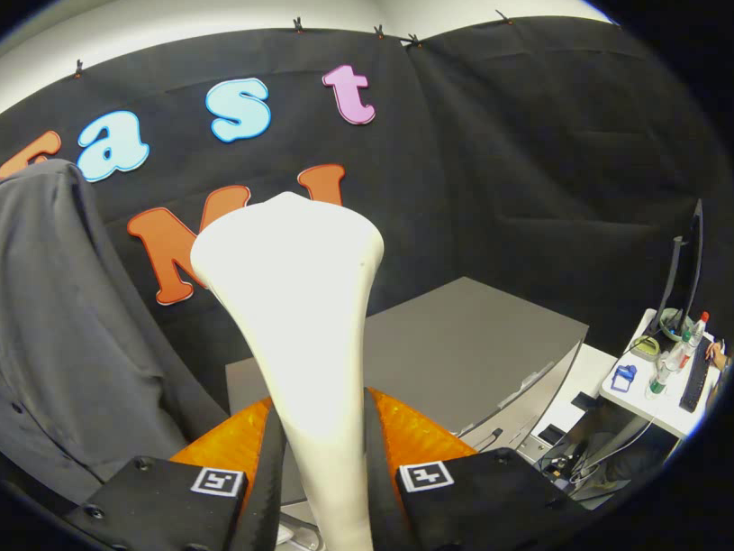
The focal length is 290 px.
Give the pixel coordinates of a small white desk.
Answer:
(647, 403)

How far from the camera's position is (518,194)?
103.6 centimetres

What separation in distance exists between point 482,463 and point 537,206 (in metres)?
1.187

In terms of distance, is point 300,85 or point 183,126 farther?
point 300,85

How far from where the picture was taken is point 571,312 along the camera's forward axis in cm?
99.5

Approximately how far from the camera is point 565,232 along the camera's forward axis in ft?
3.076

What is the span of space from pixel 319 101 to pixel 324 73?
15.6 cm

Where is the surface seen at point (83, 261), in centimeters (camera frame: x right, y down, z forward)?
(-22.3, -1.4, 15.3)

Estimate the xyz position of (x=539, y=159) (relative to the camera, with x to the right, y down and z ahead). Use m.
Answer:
(0.681, -0.498, 0.908)

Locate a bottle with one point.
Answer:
(666,371)

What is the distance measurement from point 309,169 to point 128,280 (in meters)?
0.802

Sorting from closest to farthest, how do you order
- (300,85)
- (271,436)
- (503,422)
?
(271,436) → (503,422) → (300,85)

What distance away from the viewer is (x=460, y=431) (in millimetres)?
271

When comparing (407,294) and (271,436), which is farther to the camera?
(407,294)

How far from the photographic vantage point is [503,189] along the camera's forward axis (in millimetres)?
1077

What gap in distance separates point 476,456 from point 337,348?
3.02 inches

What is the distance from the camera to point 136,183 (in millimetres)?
594

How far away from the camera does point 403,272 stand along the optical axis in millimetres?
1213

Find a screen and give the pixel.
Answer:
(688,263)

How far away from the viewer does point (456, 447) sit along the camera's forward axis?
87 mm
